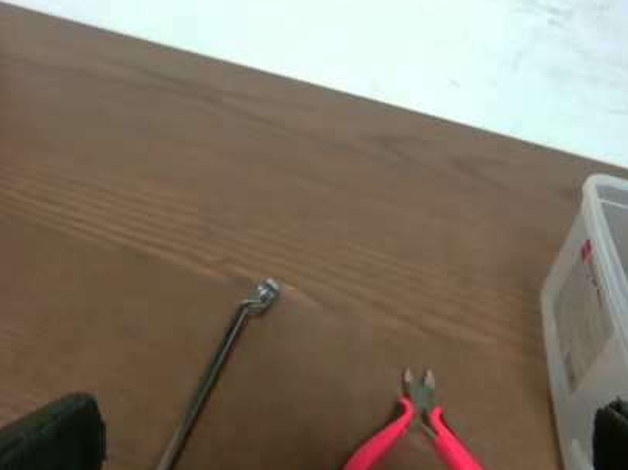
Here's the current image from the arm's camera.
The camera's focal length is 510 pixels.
Query: What's the depth to the surface at (480,360)?
Result: roughly 31.4 centimeters
Query: Please report the distance between the lens and the surface at (522,447).
Result: roughly 27.0 centimeters
Query: Check which of the surface at (539,28) and the surface at (413,327) is farther from the camera.
Result: the surface at (539,28)
Query: Between the surface at (384,396) and the surface at (39,259), which is nearer the lens?
Result: the surface at (384,396)
Query: In this picture, how far from the camera is the surface at (158,433)?
Result: roughly 25.1 centimeters
Query: Determine the distance from the surface at (522,447) to the surface at (413,327).
Result: roughly 9.6 centimeters
